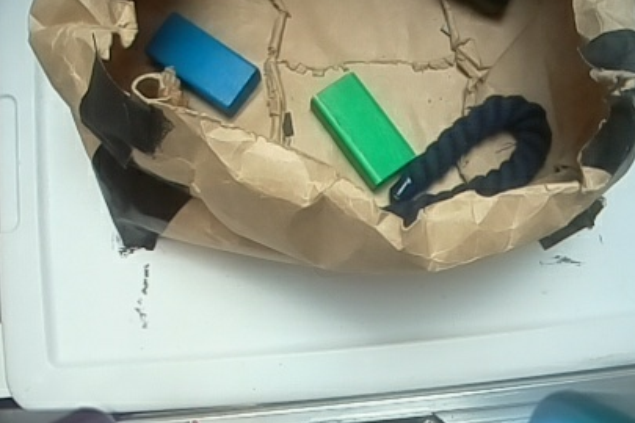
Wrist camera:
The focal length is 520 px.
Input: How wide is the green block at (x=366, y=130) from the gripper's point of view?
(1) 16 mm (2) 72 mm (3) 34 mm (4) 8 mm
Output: (3)
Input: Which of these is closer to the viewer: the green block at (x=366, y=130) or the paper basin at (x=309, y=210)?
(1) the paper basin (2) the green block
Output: (1)
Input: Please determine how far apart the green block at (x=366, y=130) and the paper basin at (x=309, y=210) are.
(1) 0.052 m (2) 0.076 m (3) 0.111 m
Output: (3)
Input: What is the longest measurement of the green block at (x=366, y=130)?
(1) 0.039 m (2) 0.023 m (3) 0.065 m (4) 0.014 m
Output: (3)
